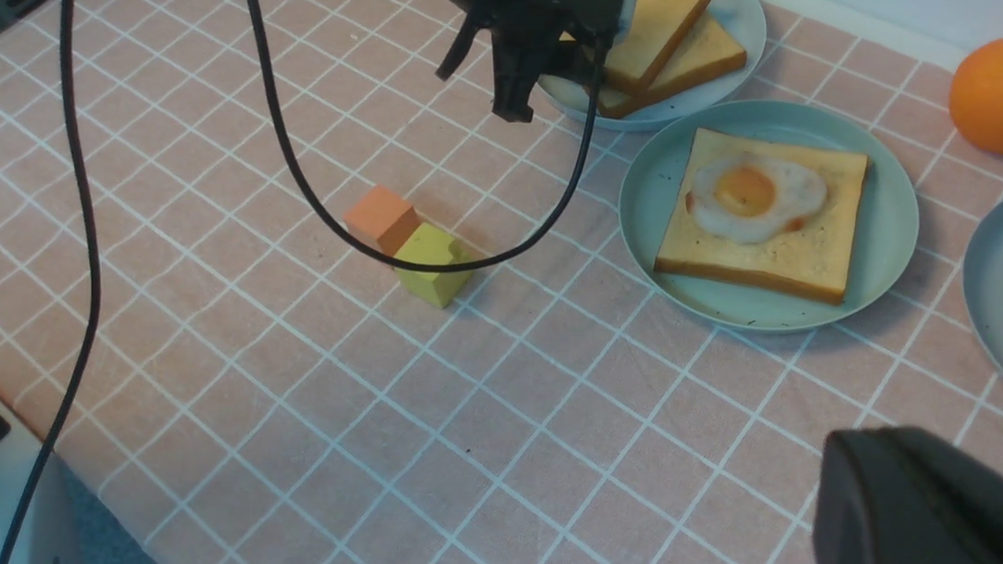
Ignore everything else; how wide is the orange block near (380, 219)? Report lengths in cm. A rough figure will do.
4 cm
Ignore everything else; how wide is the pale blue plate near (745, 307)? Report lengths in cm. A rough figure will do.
19 cm
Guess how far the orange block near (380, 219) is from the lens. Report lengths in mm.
554 mm
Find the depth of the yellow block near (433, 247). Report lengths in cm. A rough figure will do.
54 cm
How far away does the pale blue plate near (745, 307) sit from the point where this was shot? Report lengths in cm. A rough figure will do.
53 cm
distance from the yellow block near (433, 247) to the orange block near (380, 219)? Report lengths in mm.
45 mm
